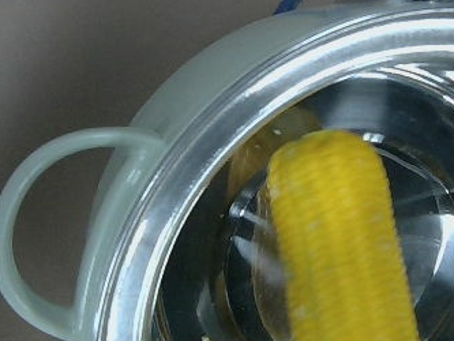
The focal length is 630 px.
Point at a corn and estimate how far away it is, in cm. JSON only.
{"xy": [349, 295], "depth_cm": 22.6}
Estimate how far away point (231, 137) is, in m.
0.196
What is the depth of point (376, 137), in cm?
30.1
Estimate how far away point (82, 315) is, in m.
0.197
